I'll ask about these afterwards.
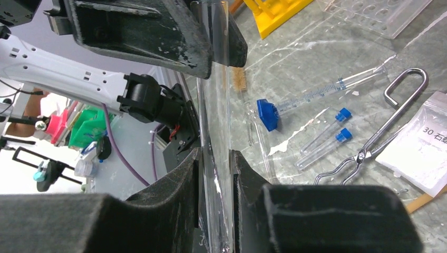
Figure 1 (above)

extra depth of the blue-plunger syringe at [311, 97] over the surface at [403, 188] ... 4.2 inches
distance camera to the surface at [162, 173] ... 21.2 inches
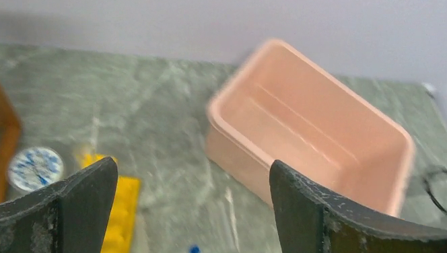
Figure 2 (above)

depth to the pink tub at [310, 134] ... 22.9 inches
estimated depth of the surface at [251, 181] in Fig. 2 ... 18.4 inches
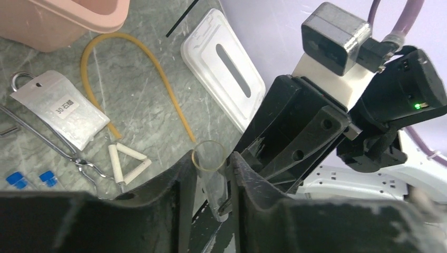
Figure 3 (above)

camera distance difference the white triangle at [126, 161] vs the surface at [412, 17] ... 7.8 inches
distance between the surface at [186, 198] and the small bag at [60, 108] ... 10.6 inches
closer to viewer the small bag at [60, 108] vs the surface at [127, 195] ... the surface at [127, 195]
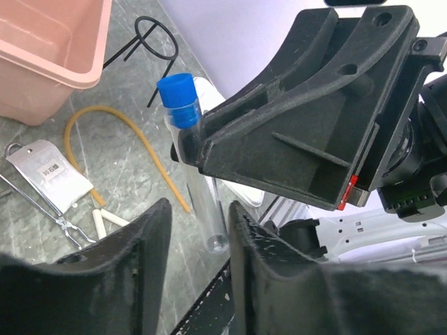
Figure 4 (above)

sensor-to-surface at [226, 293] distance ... 20.3 inches
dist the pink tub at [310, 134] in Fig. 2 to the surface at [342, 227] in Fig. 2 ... 20.8 inches
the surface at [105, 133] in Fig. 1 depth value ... 34.0 inches
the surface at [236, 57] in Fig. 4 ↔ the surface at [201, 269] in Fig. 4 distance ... 21.1 inches
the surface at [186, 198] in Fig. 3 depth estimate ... 3.9 inches
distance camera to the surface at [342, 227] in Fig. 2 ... 2.8 inches
